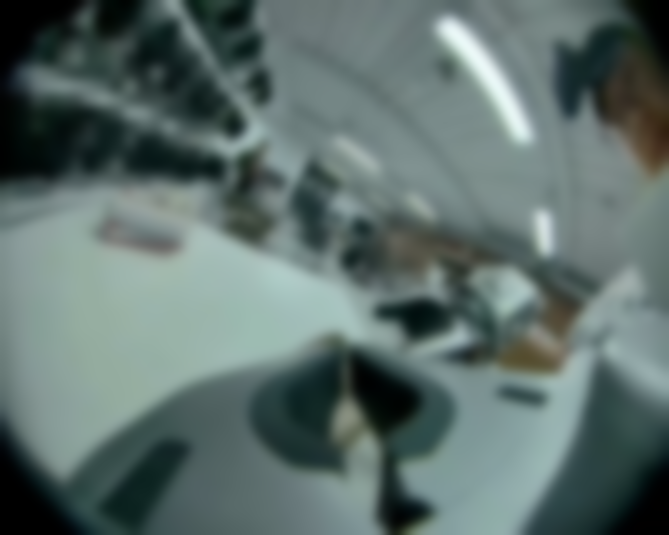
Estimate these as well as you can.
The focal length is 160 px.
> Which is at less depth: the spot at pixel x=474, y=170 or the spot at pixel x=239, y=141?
spot at pixel x=474, y=170
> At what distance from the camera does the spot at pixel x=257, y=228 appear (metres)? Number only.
1.97
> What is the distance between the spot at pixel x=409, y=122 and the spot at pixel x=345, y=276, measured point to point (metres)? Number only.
3.12
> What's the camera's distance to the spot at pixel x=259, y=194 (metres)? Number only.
3.99
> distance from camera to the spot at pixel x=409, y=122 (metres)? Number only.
1.86
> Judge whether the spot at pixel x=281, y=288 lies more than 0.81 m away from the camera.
no
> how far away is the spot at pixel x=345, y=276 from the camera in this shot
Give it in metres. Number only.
3.66
